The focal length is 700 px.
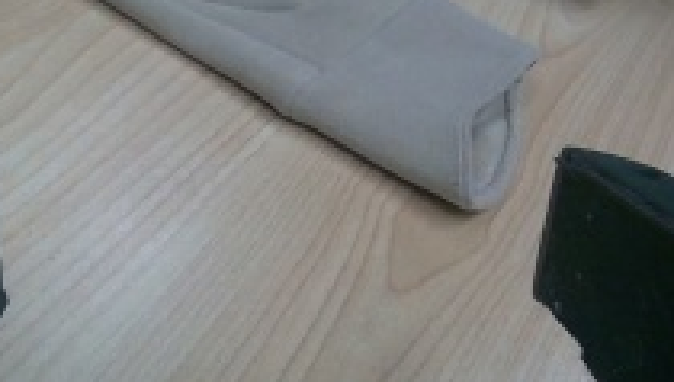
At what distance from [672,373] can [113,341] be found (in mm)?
102

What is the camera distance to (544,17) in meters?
0.279

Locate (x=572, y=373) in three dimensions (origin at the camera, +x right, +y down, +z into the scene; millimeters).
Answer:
(51, 41, 170)

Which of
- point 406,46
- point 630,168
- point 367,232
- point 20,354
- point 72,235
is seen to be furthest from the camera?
point 406,46

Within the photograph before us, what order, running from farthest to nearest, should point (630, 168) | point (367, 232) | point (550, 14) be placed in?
point (550, 14) > point (367, 232) > point (630, 168)

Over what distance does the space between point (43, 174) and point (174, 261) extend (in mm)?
42

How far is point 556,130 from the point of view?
23.2cm

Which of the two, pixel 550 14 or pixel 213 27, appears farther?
pixel 550 14

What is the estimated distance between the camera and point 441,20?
0.823 feet

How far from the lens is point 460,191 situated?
0.194 meters

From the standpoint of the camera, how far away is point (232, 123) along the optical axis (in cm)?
19.7

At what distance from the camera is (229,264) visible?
0.539 feet

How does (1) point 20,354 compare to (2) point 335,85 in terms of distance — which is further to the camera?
(2) point 335,85

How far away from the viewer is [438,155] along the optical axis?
20.2 centimetres

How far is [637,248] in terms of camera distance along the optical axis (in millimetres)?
89

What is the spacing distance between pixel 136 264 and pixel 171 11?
99 millimetres

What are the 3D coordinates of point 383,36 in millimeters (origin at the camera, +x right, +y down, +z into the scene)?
(15, -52, 238)

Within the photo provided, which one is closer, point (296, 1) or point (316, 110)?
point (316, 110)

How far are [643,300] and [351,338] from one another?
3.19 inches

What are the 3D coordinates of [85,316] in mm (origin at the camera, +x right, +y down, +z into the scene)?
(-54, 27, 145)

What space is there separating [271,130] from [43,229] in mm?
72

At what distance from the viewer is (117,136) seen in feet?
0.598

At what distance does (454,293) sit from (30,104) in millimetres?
122
